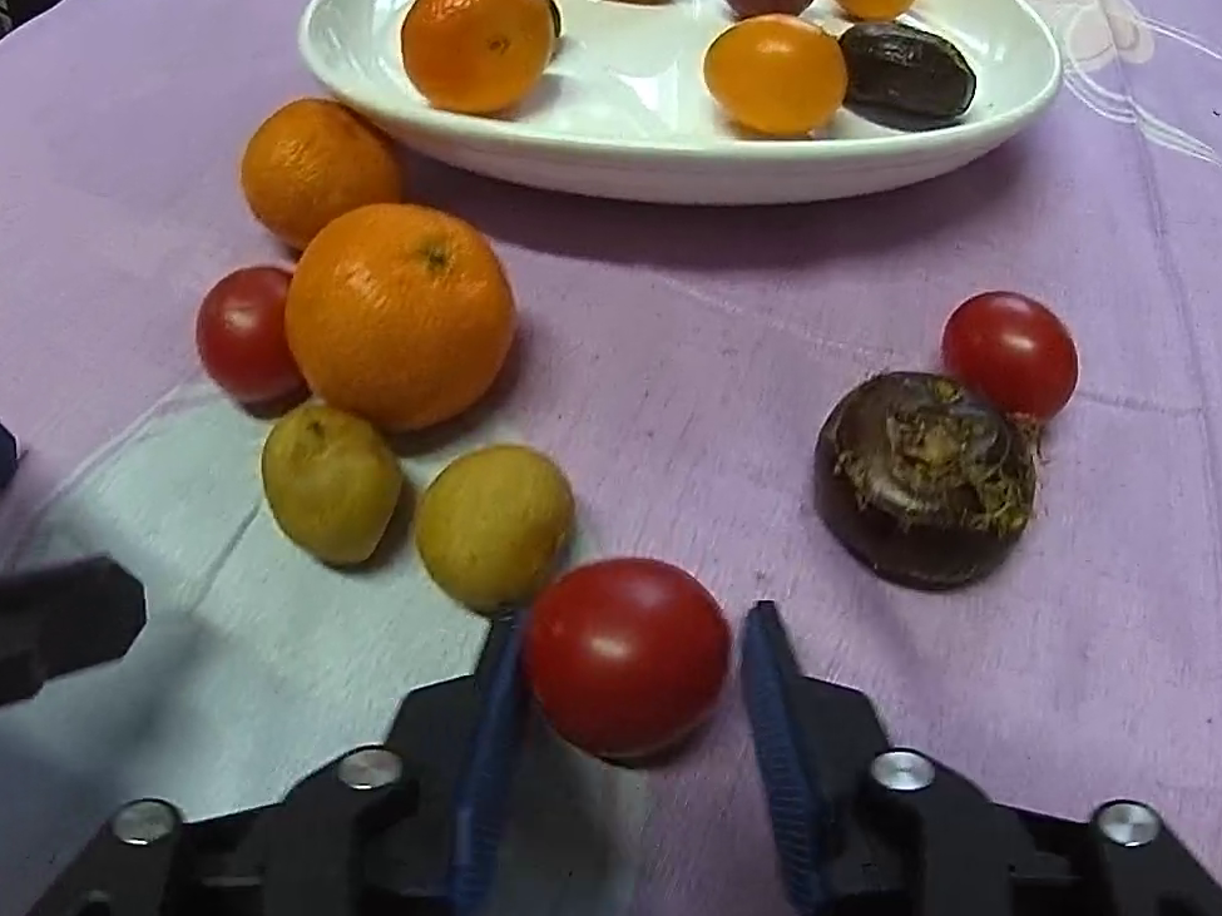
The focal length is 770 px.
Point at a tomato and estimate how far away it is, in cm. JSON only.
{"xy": [623, 642], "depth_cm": 10.2}
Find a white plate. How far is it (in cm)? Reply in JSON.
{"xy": [623, 117], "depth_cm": 21.3}
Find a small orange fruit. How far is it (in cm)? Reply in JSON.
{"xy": [776, 77], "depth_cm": 18.6}
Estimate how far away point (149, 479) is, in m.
0.147
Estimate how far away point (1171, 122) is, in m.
0.228
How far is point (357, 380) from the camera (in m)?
0.132
